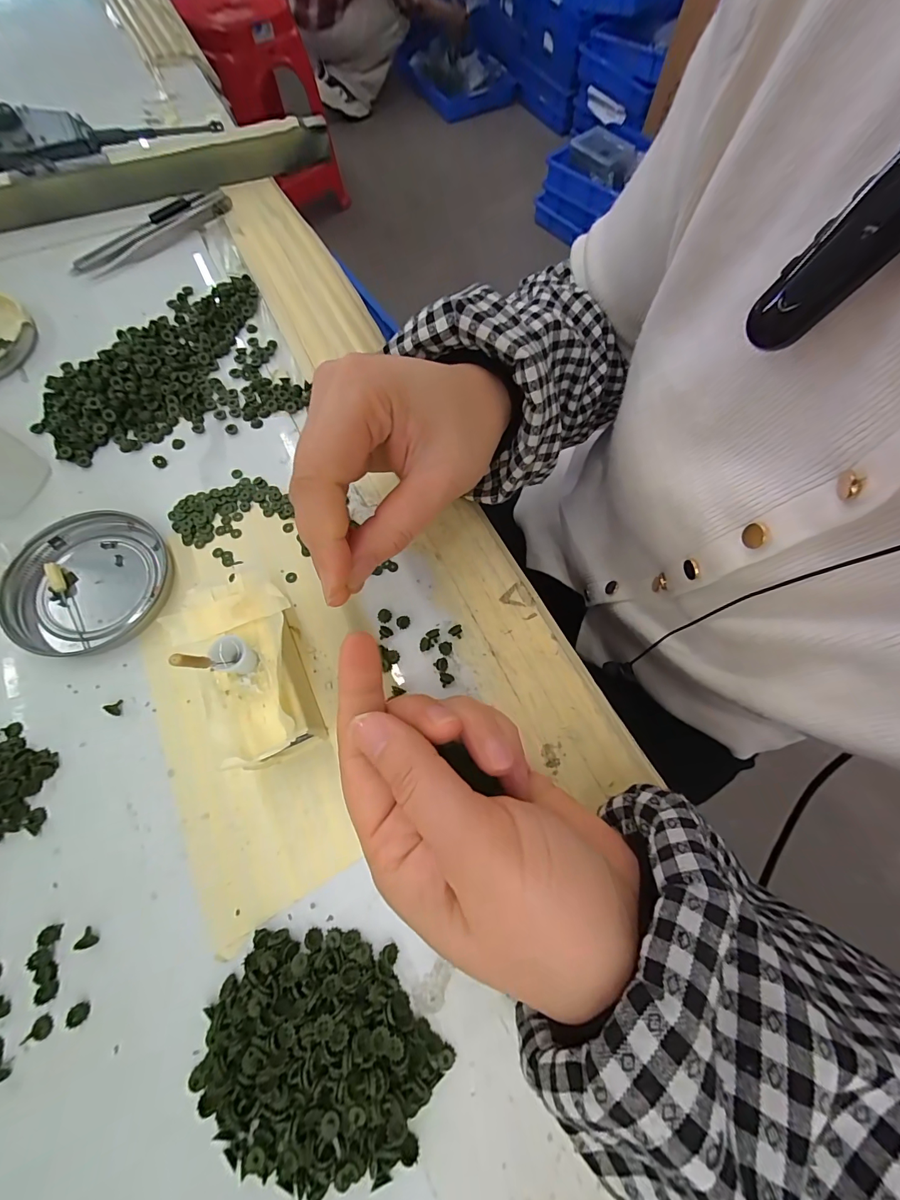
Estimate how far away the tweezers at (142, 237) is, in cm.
31.8
